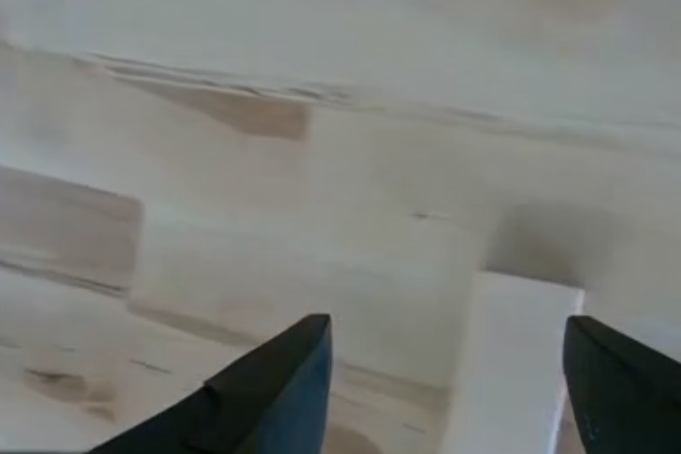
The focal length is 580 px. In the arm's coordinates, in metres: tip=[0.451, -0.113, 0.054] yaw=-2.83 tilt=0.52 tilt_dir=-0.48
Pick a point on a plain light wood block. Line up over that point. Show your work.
Plain light wood block: at (509, 391)
Where the gripper would land: (512, 317)
Offset right in the image ~ -0.001 m
Offset up in the image ~ -0.020 m
Image right, in the arm's axes = (cos(yaw), sin(yaw)) = (cos(-2.83), sin(-2.83)) = (-0.952, -0.307)
Image up, in the arm's axes = (-sin(yaw), cos(yaw)) = (0.307, -0.952)
Move = offset right * image right + offset up * image up = -0.001 * (-0.952, -0.307) + (-0.020) * (0.307, -0.952) = (-0.005, 0.019) m
Target = tip + move = (0.451, -0.113) + (-0.005, 0.019) = (0.446, -0.094) m
Length of the move = sqrt((-0.005)**2 + 0.019**2) = 0.01965 m
Lined up before moving (within 0.02 m)? 0.01965 < 0.02, so yes
